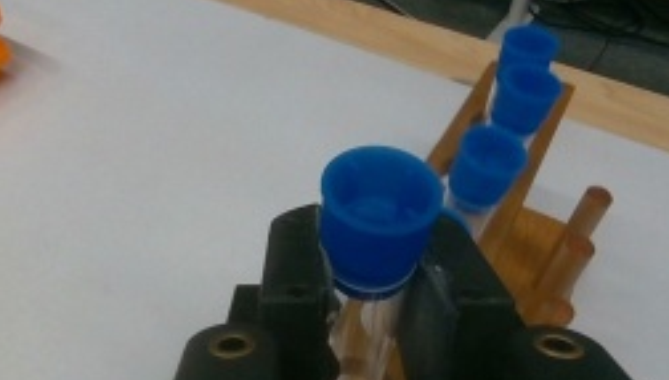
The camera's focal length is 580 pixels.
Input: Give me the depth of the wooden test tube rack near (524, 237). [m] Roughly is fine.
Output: That's 0.27 m.
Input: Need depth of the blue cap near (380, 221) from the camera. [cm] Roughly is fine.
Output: Its depth is about 9 cm.
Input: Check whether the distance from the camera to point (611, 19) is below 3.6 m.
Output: yep
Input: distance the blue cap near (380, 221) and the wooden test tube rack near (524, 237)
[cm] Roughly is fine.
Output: They're about 20 cm apart.
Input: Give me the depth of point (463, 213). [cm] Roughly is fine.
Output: Looks like 15 cm.
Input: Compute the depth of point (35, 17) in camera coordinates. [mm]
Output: About 418 mm from the camera.
